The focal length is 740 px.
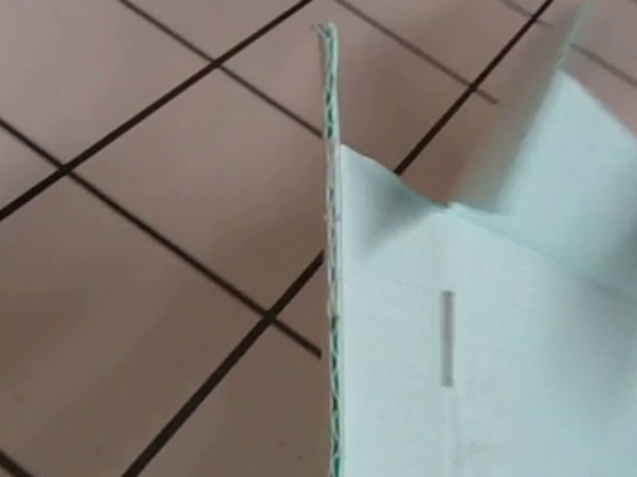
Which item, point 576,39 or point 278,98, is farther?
point 576,39

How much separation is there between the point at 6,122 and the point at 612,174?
0.228 meters

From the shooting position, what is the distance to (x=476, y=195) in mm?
165

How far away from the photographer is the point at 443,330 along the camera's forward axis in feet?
0.491

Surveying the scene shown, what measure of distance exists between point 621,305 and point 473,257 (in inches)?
3.16

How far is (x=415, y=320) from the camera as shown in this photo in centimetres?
14.3

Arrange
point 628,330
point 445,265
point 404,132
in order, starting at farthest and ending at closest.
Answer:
point 404,132 > point 628,330 > point 445,265

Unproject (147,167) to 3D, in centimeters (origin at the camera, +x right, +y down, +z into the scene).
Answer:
(-7.0, -2.9, 30.4)

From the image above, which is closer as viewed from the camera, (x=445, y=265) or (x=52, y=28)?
(x=445, y=265)

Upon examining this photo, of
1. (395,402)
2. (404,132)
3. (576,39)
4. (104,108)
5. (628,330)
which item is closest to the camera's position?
(395,402)

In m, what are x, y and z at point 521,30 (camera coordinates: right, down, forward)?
(0.123, -0.126, 0.460)

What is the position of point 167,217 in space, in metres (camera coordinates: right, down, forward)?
(-0.060, -0.008, 0.290)

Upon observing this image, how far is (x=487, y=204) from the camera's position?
0.164 metres

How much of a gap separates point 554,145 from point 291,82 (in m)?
0.209

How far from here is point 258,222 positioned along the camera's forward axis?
0.994ft

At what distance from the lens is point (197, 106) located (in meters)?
0.334

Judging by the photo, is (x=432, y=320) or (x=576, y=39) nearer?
(x=432, y=320)

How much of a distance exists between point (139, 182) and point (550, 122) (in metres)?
0.179

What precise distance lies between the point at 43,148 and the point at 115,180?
0.102ft

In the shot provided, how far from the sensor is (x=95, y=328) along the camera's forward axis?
9.90 inches

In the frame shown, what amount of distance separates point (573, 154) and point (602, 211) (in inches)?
0.97

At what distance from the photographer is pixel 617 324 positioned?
0.215 meters

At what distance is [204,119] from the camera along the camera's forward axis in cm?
33.0
